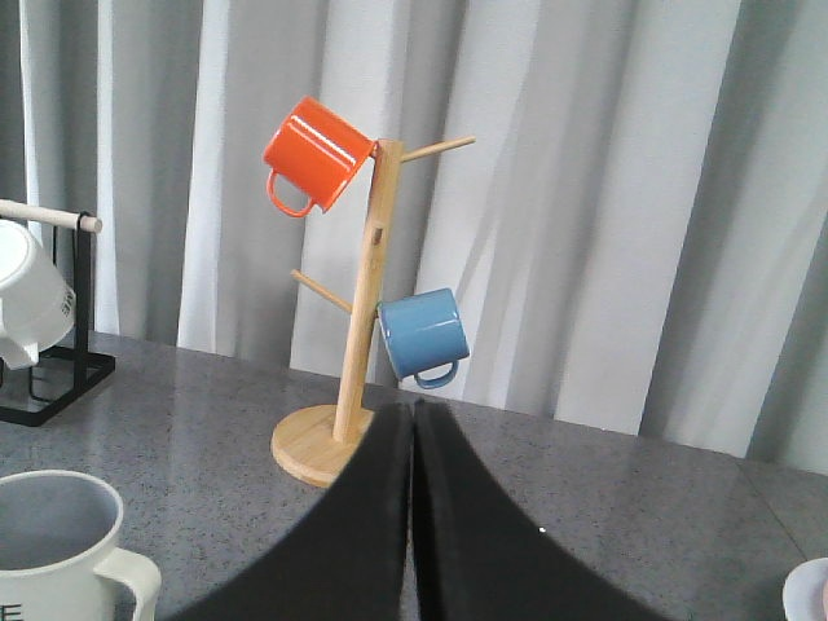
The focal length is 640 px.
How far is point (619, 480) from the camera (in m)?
0.632
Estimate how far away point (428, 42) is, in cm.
64.9
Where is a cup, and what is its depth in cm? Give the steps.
Location: (421, 326)
Opposite edges: (387, 351), (462, 330)
Apparent size = sqrt((462 - 387)^2 + (351 - 330)^2) = 78 px
Actual size: about 6.7 cm
Depth = focal length * actual size / apparent size = 640 * 6.7 / 78 = 55.0 cm
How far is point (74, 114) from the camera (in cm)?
71.4
